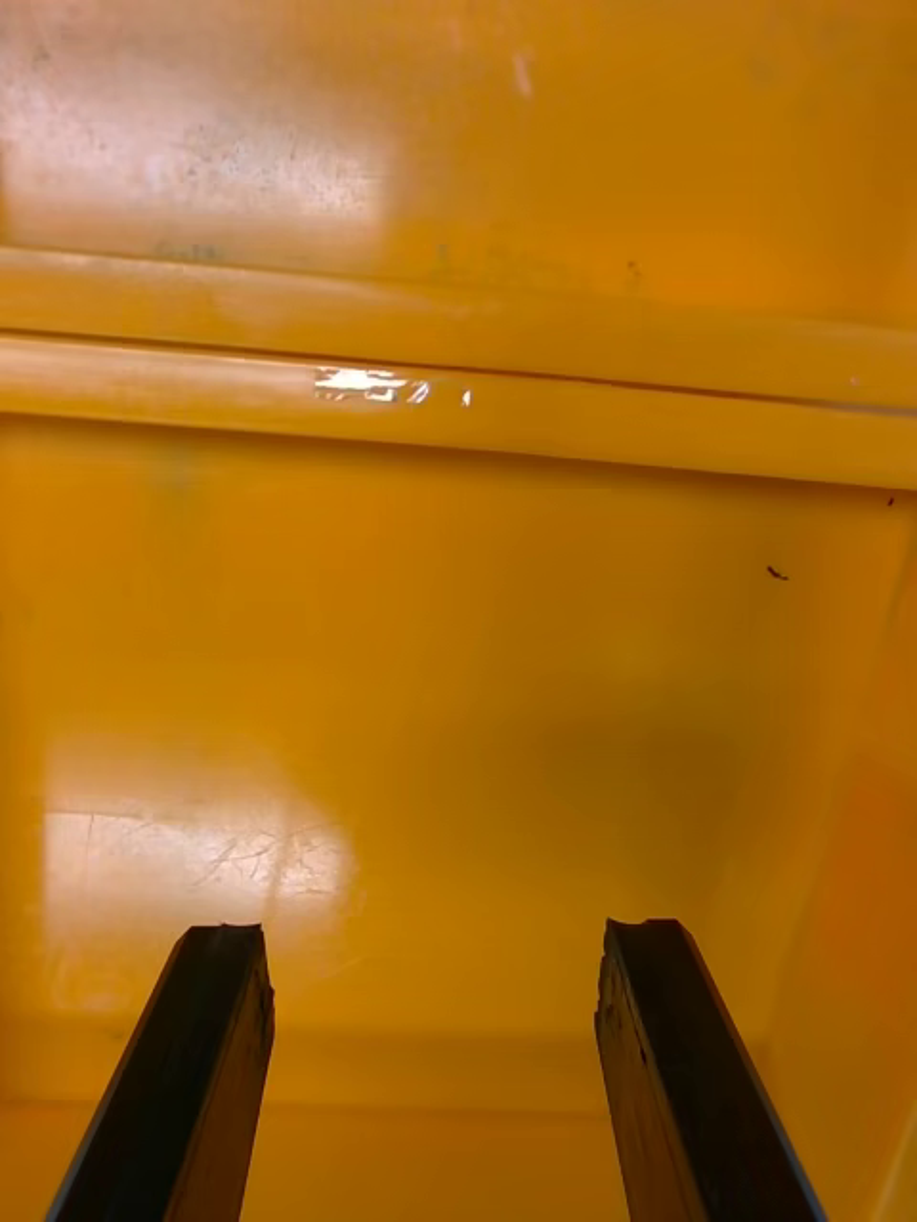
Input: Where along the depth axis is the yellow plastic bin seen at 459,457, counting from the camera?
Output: It's about 216mm away.
